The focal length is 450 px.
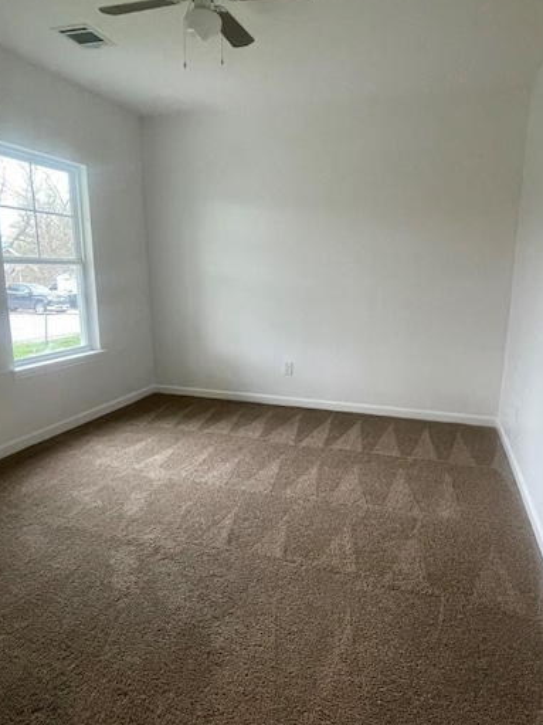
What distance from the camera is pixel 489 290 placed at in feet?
11.8

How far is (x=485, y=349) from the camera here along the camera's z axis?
3.68 m

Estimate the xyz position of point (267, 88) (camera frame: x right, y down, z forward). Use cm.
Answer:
(-2, -206, 346)

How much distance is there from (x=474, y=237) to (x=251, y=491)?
2.60m

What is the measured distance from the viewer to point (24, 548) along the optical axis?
2.15m

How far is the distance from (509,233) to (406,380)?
141 cm

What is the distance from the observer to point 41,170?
11.2 feet

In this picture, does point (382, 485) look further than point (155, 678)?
Yes

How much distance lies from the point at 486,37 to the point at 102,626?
351 centimetres

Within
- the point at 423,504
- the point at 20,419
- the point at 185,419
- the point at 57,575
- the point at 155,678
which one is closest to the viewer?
the point at 155,678

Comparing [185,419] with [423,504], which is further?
[185,419]

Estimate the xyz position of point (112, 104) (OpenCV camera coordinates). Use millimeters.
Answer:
(-1319, -2155, 3872)

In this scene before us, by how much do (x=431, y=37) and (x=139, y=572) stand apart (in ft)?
10.6

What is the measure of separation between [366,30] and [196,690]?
10.6 ft

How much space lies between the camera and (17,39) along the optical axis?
2820 millimetres

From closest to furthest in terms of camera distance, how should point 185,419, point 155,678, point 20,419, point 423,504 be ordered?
point 155,678
point 423,504
point 20,419
point 185,419

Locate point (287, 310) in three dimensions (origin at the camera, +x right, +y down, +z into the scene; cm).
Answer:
(15, -47, 413)

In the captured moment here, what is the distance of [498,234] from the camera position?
3.49 m

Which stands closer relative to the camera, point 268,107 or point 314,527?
point 314,527

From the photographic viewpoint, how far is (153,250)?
4440 millimetres

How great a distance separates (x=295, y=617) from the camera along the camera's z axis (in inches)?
67.3

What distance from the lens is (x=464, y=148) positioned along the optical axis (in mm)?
3461

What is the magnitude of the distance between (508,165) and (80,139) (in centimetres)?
328
